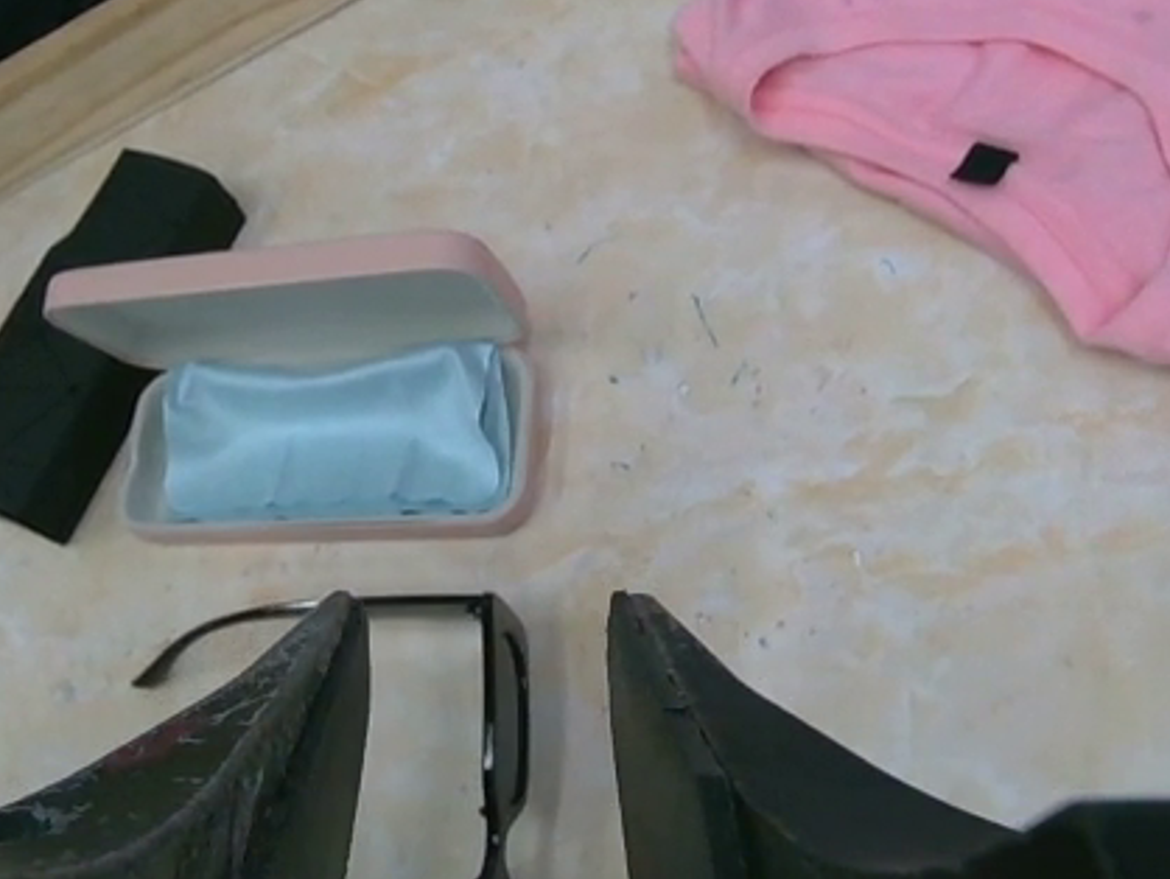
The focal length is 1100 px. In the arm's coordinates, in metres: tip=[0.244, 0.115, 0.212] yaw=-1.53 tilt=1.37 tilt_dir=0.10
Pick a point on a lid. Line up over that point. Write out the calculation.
Lid: at (337, 300)
Going straight down, the gripper lands at: (696, 841)
Error right in the image ≈ -0.095 m
Error up in the image ≈ 0.163 m
Image right, in the arm's axes = (cos(yaw), sin(yaw)) = (cos(-1.53), sin(-1.53)) = (0.041, -0.999)
Image up, in the arm's axes = (-sin(yaw), cos(yaw)) = (0.999, 0.041)
Move = error right · image right + error up · image up = -0.095 · (0.041, -0.999) + 0.163 · (0.999, 0.041) = (0.159, 0.102) m
New position = tip + move = (0.244, 0.115) + (0.159, 0.102) = (0.403, 0.217) m
Length of the move = √(0.159² + 0.102²) = 0.189 m
Lined up to begin with (within 0.02 m)? 0.189 ≥ 0.02, so no
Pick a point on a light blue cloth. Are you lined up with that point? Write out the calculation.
Light blue cloth: at (393, 438)
Going straight down, the gripper lands at: (696, 841)
Error right in the image ≈ -0.099 m
Error up in the image ≈ 0.145 m
Image right, in the arm's axes = (cos(yaw), sin(yaw)) = (cos(-1.53), sin(-1.53)) = (0.041, -0.999)
Image up, in the arm's axes = (-sin(yaw), cos(yaw)) = (0.999, 0.041)
Move = error right · image right + error up · image up = -0.099 · (0.041, -0.999) + 0.145 · (0.999, 0.041) = (0.141, 0.105) m
New position = tip + move = (0.244, 0.115) + (0.141, 0.105) = (0.385, 0.220) m
Length of the move = √(0.141² + 0.105²) = 0.176 m
Lined up (within 0.02 m)? 0.176 ≥ 0.02, so no
